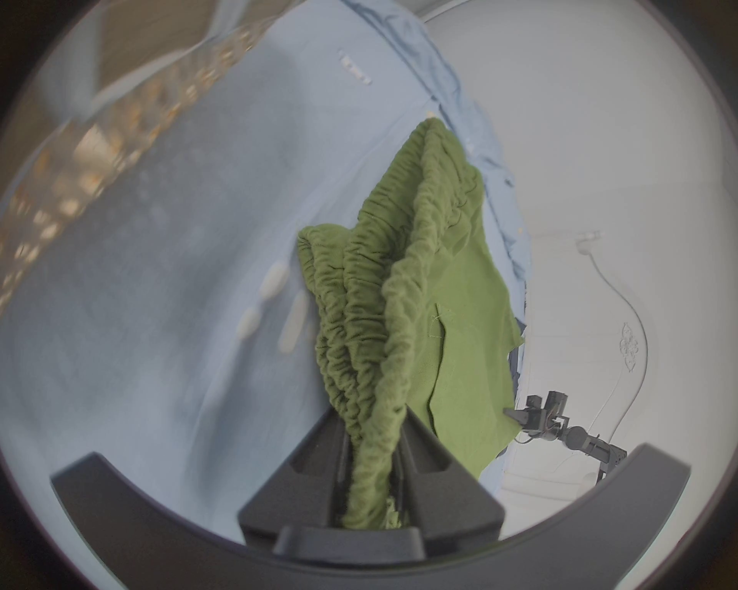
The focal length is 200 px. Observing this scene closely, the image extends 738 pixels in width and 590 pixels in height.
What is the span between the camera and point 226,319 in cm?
6.3

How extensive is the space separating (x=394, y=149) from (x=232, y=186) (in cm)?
15.1

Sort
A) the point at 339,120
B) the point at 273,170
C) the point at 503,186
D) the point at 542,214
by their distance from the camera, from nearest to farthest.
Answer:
the point at 273,170 → the point at 339,120 → the point at 503,186 → the point at 542,214

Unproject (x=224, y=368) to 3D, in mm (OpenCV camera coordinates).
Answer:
(-53, 27, 61)

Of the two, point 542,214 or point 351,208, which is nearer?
point 351,208

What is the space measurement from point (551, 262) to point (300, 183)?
1.403 metres

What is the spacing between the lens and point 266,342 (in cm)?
7.3

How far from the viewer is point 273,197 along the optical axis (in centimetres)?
7.9

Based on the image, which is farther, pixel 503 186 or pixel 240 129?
pixel 503 186

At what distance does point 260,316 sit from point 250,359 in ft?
0.056

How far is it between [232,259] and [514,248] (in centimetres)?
79.9

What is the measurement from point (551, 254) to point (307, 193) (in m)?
1.445

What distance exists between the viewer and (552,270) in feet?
2.958

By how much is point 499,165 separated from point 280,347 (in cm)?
68.6

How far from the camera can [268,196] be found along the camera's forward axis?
78 millimetres

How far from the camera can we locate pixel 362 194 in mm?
121

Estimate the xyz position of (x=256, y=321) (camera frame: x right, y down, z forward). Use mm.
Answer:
(-44, 10, 71)

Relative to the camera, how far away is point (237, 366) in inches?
2.54

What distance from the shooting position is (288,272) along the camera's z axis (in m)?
0.082

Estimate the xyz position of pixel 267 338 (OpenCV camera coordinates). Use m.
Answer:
(-0.041, 0.017, 0.074)

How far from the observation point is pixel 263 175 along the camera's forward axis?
7.6cm

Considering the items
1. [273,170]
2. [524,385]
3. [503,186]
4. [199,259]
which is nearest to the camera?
[199,259]

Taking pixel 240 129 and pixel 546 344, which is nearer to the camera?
pixel 240 129
